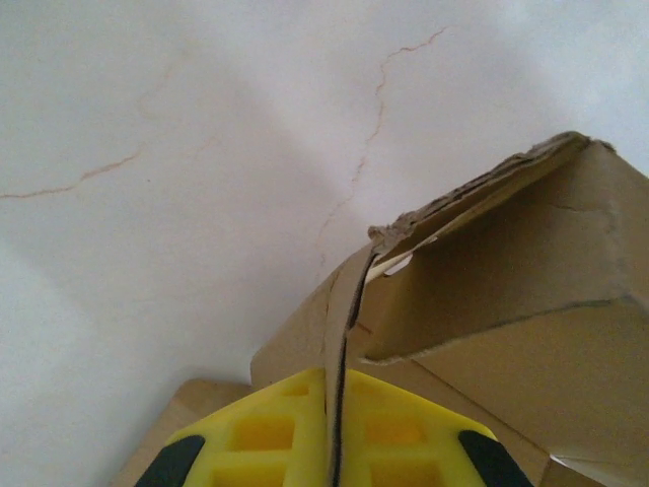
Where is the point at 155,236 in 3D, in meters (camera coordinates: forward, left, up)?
(0.189, 0.081, 0.003)

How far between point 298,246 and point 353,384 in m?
0.136

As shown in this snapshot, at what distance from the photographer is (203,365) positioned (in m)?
0.184

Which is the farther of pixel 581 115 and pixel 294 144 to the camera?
pixel 581 115

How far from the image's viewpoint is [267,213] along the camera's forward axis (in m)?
0.211

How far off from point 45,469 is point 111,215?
0.350 feet

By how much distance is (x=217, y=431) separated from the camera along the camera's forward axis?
64mm

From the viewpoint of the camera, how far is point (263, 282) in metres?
0.203

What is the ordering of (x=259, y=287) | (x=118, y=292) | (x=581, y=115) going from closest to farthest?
(x=118, y=292) → (x=259, y=287) → (x=581, y=115)

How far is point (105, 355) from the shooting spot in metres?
0.172

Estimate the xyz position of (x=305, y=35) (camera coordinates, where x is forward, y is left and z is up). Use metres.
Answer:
(0.243, 0.012, 0.128)

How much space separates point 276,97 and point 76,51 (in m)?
0.101

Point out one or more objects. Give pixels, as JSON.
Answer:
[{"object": "paper box", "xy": [507, 304]}]

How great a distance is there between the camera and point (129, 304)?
0.179m

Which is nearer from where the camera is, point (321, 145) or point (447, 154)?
point (321, 145)

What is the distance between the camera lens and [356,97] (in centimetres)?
24.6

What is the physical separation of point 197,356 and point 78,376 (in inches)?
1.90

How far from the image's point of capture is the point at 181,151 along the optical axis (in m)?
0.202
